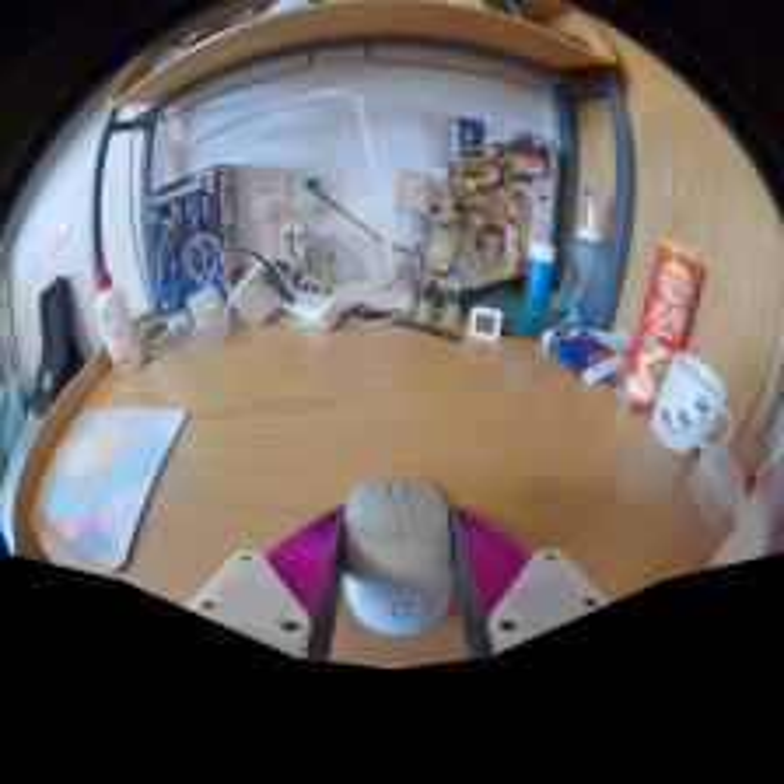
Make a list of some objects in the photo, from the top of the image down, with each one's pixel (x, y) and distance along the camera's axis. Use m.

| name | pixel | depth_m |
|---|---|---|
| robot figurine | [446, 197] | 0.389 |
| blue cylindrical bottle | [540, 257] | 0.444 |
| white power adapter | [253, 299] | 0.428 |
| white power adapter | [201, 302] | 0.439 |
| white power adapter | [323, 313] | 0.411 |
| small white square clock | [484, 323] | 0.416 |

